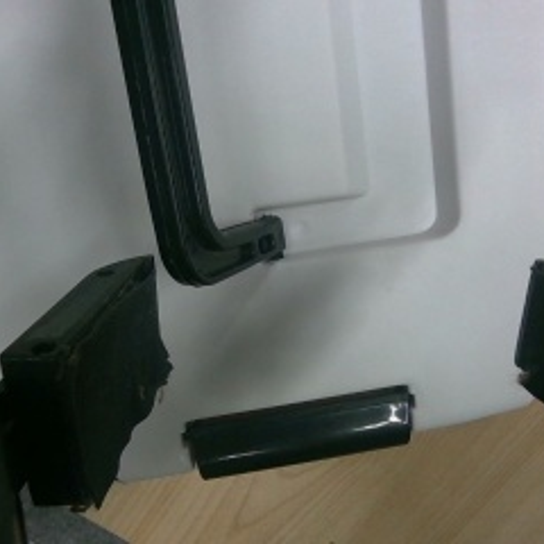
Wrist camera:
[request] I need the width of the black clip. Report lengths in m. Just the number.
[reply] 0.018
[request] how long is the black clip
Report lengths in m. Just the number.
[reply] 0.068
[request] Straight-line distance, the black clip near (302, 431) to the black handle near (171, 146)? Report lengths in m. Just the number.
[reply] 0.094
